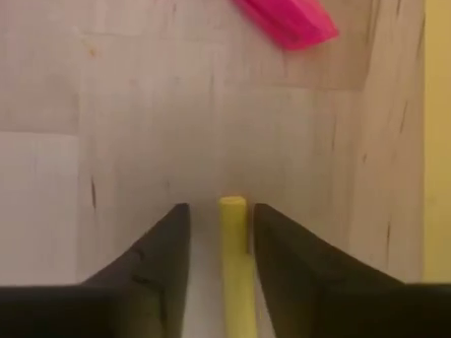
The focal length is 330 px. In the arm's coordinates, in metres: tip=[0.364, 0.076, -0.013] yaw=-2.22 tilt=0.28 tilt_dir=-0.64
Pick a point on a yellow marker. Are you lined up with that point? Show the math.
Yellow marker: pixel (233, 257)
Where the gripper would land: (223, 217)
Gap right in the image: about 0.004 m
Gap up in the image: about -0.013 m
Image right, in the arm's axes = (cos(yaw), sin(yaw)) = (cos(-2.22), sin(-2.22)) = (-0.605, -0.797)
Image up, in the arm's axes = (-sin(yaw), cos(yaw)) = (0.797, -0.605)
Move = gap right * image right + gap up * image up = 0.004 * (-0.605, -0.797) + (-0.013) * (0.797, -0.605) = (-0.013, 0.005) m
Target = tip + move = (0.364, 0.076) + (-0.013, 0.005) = (0.351, 0.081) m
Distance to move = sqrt((-0.013)^2 + 0.005^2) = 0.014 m
Lined up (within 0.02 m)? 0.014 < 0.02, so yes
